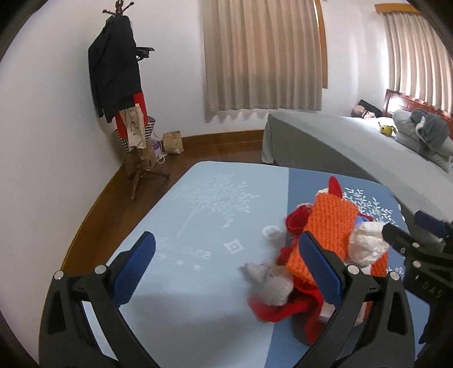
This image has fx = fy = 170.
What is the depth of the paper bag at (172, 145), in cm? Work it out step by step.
Physical span ≈ 27.9 cm
Edge pixels: (170, 131), (174, 154)
Span in pixels = sqrt((174 - 170)^2 + (154 - 131)^2) = 23 px
Depth = focal length * physical span / span in pixels = 170 * 27.9 / 23 = 206.2 cm
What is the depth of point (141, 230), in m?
0.30
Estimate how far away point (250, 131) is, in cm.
215.0
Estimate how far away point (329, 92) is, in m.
2.00
